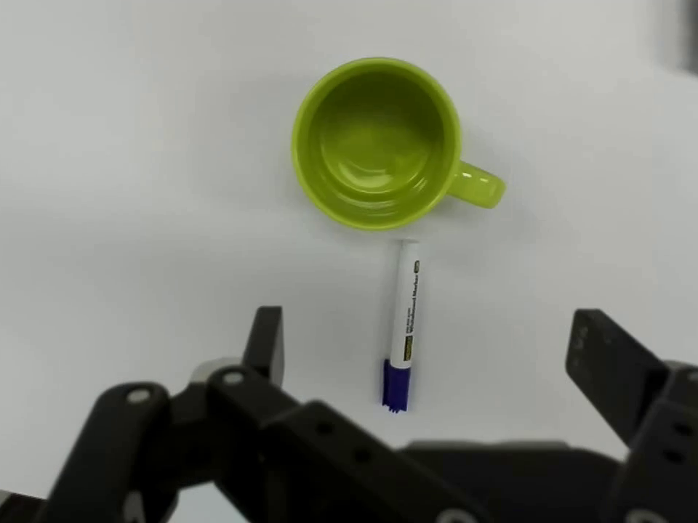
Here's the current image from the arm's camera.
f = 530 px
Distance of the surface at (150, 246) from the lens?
Approx. 38.6 cm.
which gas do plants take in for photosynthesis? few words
Carbon dioxide
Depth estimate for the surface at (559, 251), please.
Approx. 37.3 cm.
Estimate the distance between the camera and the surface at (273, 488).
Approx. 9.7 cm.
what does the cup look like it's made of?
Glazed ceramic
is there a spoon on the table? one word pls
No
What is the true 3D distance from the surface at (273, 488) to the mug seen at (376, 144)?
Approx. 27.0 cm.
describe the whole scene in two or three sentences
A wrist or gripper camera looks down at a white surface with a green mug and a white whiteboard marker with a purple-blue cap. The mug looks empty and its handle points to the right. Black gripper fingers show along the bottom and right, and a dark blurry object is cut off at the top right corner.
